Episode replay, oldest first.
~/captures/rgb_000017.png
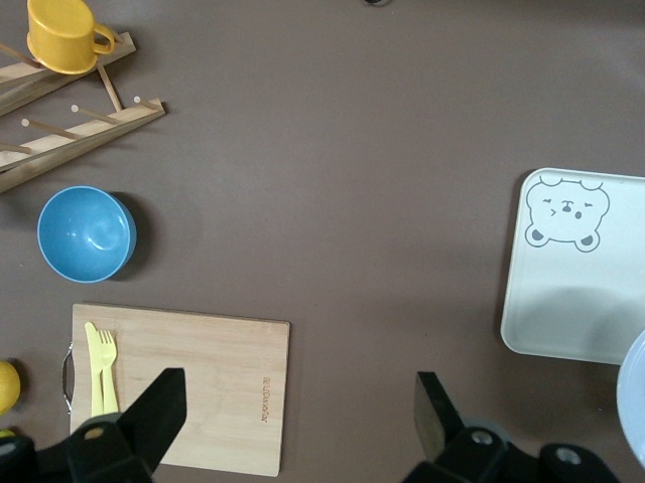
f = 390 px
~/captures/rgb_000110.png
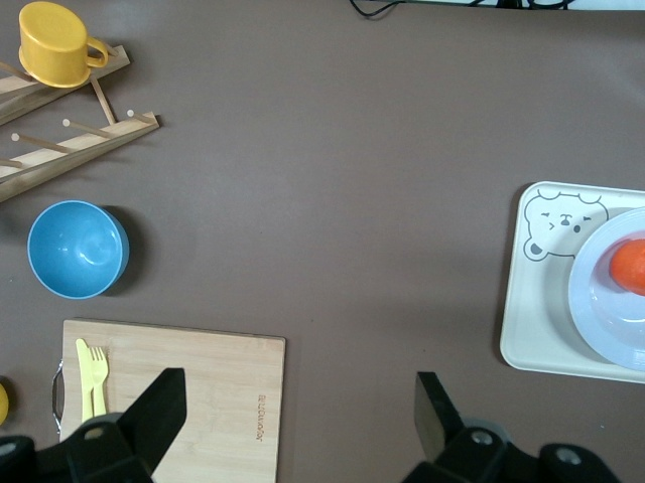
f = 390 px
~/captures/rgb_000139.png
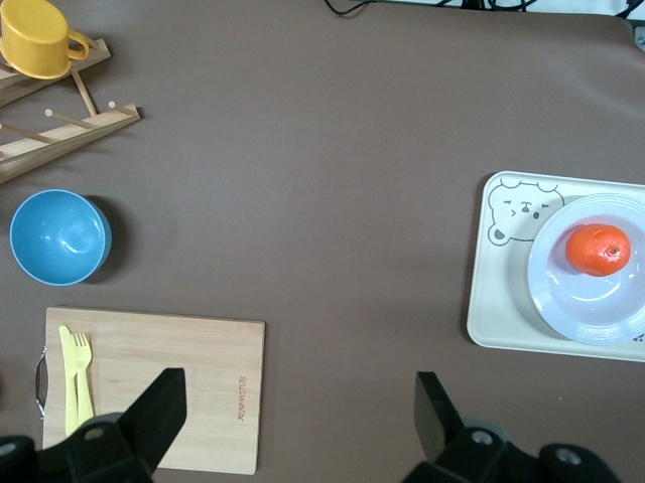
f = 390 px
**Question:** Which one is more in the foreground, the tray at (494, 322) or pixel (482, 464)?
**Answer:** It looks like pixel (482, 464) is nearer.

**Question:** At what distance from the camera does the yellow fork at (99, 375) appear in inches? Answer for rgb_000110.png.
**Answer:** Maybe 22.6 in.

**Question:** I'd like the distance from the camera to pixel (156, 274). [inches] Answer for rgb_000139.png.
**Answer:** About 23.5 in.

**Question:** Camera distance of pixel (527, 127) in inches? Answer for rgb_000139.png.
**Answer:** 23.0 in.

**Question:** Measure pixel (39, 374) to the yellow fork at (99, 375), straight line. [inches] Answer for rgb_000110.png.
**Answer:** I'd say 4.2 in.

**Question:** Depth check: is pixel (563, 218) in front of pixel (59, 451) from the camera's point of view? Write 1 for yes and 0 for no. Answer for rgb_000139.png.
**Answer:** 0

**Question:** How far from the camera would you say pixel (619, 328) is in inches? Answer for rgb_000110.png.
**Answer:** Close to 21.5 in.

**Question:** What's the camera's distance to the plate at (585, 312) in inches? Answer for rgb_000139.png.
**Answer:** 23.4 in.

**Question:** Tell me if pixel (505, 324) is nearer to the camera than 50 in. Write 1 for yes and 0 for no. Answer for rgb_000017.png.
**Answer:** 1

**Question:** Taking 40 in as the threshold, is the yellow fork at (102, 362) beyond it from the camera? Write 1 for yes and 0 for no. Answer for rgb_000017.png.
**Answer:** 0

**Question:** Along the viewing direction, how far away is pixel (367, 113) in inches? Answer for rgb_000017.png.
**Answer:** Depth: 22.0 in.

